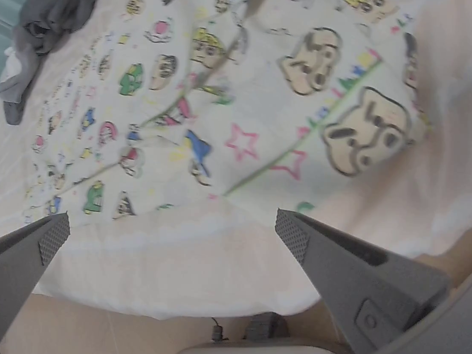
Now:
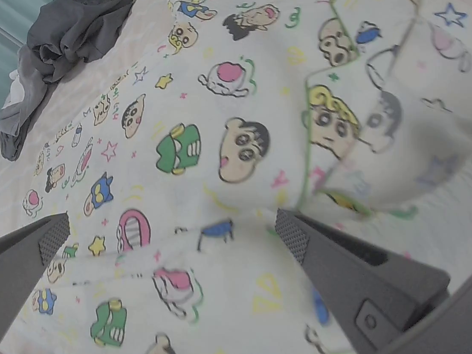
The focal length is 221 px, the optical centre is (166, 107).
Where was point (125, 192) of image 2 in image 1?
[101, 114]
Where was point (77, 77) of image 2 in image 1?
[64, 46]
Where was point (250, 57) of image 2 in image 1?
[171, 16]
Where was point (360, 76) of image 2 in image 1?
[228, 20]
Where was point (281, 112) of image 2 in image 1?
[184, 47]
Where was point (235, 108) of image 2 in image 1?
[162, 49]
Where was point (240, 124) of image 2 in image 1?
[163, 58]
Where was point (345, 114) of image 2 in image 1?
[214, 43]
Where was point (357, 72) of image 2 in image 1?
[227, 18]
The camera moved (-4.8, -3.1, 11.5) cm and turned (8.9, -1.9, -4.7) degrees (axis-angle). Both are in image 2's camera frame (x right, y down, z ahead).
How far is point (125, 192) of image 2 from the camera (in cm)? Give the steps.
Same point in image 1: (101, 114)
Lens distortion: too large to triangulate
Depth ~ 21.1 cm
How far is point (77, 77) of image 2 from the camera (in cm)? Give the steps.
Same point in image 1: (64, 46)
Lens distortion: too large to triangulate
Depth ~ 51.8 cm
